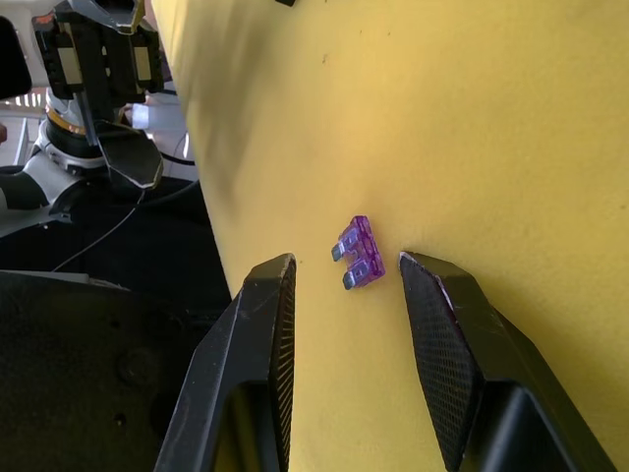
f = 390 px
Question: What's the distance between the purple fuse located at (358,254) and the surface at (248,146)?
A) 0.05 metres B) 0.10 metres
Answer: B)

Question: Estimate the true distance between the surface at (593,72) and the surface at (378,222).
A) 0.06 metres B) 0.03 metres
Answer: A)

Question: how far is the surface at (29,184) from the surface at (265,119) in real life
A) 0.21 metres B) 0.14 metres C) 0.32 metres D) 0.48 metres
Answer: C)

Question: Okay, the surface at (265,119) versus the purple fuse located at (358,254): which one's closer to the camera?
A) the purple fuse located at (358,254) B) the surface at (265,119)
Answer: A)

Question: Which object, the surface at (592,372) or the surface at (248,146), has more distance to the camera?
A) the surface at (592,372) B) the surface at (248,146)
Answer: B)

